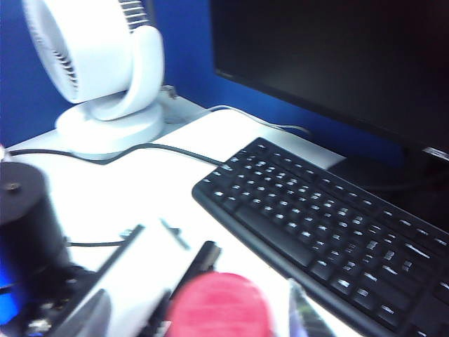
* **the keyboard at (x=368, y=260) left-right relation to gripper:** Right
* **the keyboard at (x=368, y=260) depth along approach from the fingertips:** 18.0cm
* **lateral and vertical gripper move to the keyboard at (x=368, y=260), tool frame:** Right 15.4cm and down 18.0cm
